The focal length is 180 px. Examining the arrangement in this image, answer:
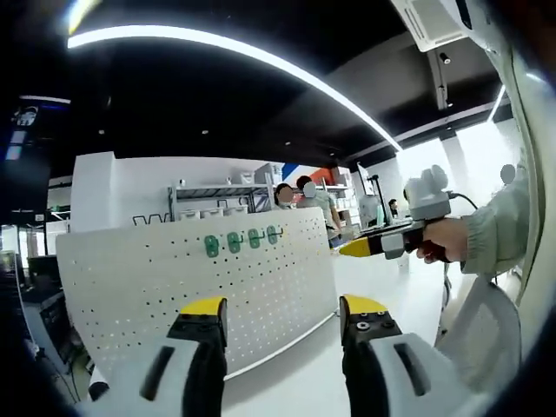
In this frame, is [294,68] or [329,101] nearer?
[294,68]

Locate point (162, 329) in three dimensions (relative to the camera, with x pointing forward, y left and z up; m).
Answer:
(0.237, 0.222, -0.218)

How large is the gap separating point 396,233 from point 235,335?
14.54 inches

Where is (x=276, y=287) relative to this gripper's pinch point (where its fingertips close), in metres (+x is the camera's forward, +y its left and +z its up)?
(0.298, 0.010, -0.132)

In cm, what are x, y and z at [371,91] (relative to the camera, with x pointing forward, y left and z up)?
(236.6, -153.3, 207.5)

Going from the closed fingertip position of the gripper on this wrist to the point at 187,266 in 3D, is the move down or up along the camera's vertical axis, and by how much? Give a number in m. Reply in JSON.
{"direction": "down", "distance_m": 0.049}

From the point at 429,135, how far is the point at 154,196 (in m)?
6.776

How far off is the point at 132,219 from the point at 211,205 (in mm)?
1347

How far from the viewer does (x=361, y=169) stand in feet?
6.539

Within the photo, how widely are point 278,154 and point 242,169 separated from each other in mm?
957

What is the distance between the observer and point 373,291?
0.626 m

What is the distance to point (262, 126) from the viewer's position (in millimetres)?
2921

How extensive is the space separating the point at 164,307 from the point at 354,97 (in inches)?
137.46

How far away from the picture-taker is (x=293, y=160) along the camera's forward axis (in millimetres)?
4262

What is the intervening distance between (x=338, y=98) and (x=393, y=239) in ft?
8.031

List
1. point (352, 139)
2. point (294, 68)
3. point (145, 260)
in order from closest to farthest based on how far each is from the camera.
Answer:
point (145, 260)
point (294, 68)
point (352, 139)

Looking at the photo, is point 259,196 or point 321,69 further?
point 259,196

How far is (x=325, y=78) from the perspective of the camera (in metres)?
2.075

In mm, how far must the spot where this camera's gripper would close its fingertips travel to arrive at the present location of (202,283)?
257

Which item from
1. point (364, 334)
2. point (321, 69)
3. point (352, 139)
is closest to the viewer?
point (364, 334)

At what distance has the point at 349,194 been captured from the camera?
452.7cm

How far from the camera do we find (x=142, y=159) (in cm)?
219.7

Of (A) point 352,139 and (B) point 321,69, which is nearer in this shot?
(B) point 321,69

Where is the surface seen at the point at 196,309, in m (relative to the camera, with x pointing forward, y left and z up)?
(0.087, 0.049, -0.055)

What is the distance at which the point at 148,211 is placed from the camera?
7.133 ft

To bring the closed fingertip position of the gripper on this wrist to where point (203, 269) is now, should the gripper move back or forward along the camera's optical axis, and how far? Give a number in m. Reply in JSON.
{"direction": "forward", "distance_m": 0.197}

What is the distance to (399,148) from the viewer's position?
14.449 ft
